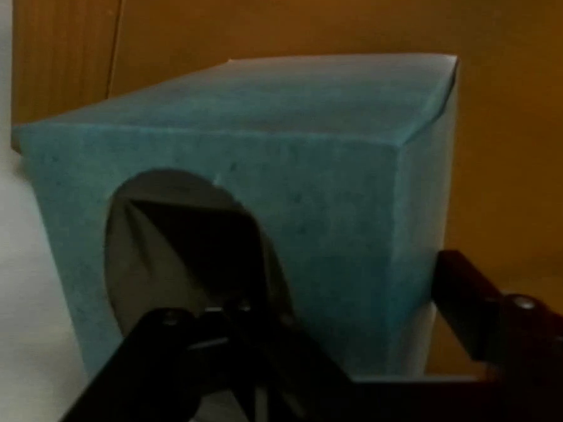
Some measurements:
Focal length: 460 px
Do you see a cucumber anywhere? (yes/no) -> No
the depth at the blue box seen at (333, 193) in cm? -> Approx. 11.2 cm
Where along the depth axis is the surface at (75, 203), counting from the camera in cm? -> Approx. 14.3 cm
